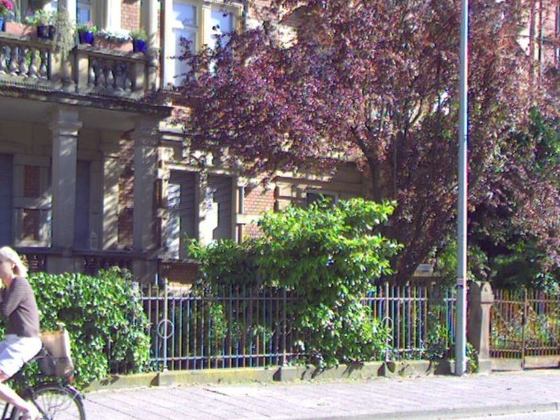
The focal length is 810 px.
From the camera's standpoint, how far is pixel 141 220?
50.8ft

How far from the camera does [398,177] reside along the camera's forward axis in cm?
1545

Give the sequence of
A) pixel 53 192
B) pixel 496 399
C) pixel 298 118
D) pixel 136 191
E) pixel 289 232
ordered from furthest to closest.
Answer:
pixel 136 191 → pixel 53 192 → pixel 298 118 → pixel 289 232 → pixel 496 399

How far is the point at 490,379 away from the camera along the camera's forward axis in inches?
541

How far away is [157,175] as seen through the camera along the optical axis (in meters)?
18.0

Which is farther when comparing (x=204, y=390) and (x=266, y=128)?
(x=266, y=128)

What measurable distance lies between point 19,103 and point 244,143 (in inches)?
188

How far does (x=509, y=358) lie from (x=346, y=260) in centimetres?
480

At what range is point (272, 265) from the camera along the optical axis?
12.2 meters

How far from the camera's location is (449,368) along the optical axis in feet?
47.2

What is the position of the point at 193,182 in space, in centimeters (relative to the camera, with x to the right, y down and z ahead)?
(-203, -61, 1869)

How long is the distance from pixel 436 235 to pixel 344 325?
11.7 feet

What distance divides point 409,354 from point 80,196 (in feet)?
24.5

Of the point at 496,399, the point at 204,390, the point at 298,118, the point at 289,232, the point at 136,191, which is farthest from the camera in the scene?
the point at 136,191

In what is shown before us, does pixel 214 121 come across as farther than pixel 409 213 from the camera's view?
No

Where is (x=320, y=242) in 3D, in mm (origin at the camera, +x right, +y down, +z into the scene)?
(550, 473, 12152)

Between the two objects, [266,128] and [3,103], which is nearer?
[266,128]

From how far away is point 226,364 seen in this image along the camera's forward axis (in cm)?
1205

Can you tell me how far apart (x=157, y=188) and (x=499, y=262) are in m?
9.72

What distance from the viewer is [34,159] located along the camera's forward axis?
1614 centimetres

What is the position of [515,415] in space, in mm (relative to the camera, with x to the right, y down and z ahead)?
(2937, 2530, 10773)

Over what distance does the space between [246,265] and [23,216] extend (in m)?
5.74

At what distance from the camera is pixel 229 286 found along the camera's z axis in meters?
12.7
